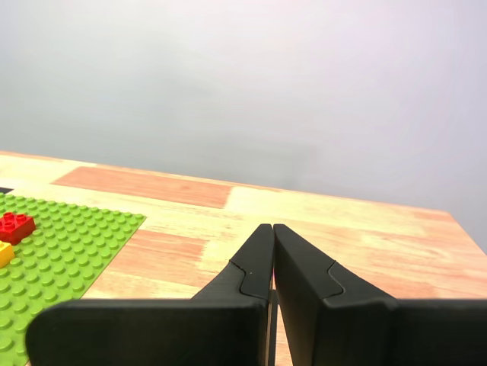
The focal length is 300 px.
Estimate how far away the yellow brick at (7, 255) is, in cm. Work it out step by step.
Actual size ≈ 2.2 cm
Edges: (7, 242), (7, 264)
Size in the image = 264 − 242 = 22 px
Depth = focal length × actual size ÷ size in the image = 300 × 2.2 ÷ 22 = 30.0 cm
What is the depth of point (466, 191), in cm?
97.6
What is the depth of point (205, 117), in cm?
100.4
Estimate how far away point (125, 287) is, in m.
0.303
